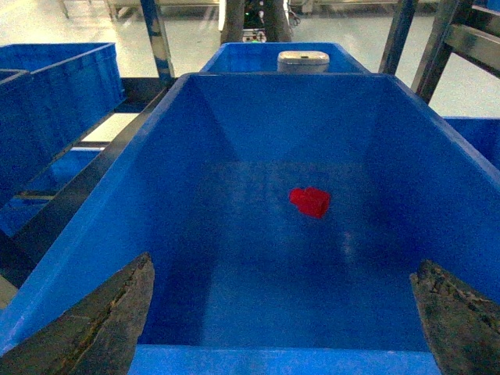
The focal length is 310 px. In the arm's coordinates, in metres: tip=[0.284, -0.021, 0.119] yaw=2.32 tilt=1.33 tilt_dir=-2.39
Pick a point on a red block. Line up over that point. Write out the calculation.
Red block: at (310, 201)
Going straight down, the gripper lands at: (278, 350)
Gap right in the picture ≈ 0.064 m
Gap up in the picture ≈ 0.280 m
Picture right, in the arm's axes = (cos(yaw), sin(yaw)) = (cos(2.32), sin(2.32)) = (-0.681, 0.732)
Picture up, in the arm's axes = (-sin(yaw), cos(yaw)) = (-0.732, -0.681)
Move = gap right * picture right + gap up * picture up = 0.064 * (-0.681, 0.732) + 0.280 * (-0.732, -0.681) = (-0.249, -0.144) m
Goal = tip + move = (0.284, -0.021) + (-0.249, -0.144) = (0.035, -0.165) m
Length of the move = sqrt((-0.249)^2 + (-0.144)^2) = 0.288 m
Already lined up (within 0.02 m)? 0.288 >= 0.02, so no
